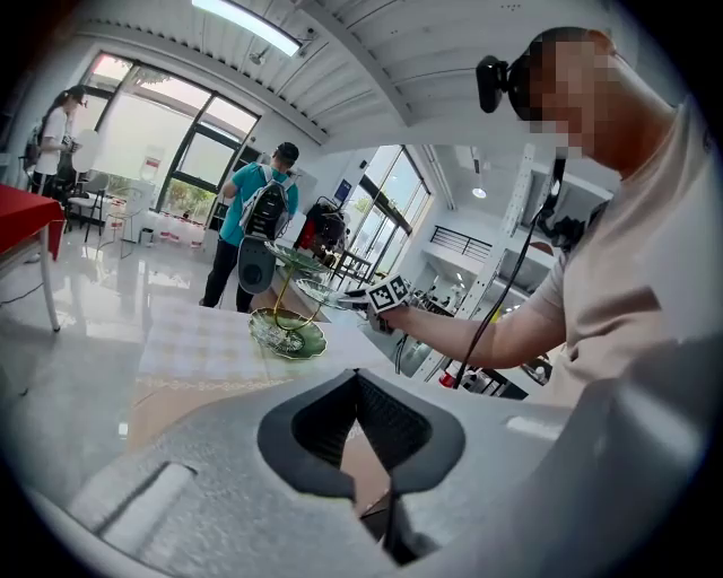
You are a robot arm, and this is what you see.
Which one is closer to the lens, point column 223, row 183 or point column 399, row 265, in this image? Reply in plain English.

Pretty sure it's point column 223, row 183.

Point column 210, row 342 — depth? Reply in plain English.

The camera is 0.34 metres from point column 210, row 342.

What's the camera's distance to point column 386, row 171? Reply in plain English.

4.17 metres, roughly.

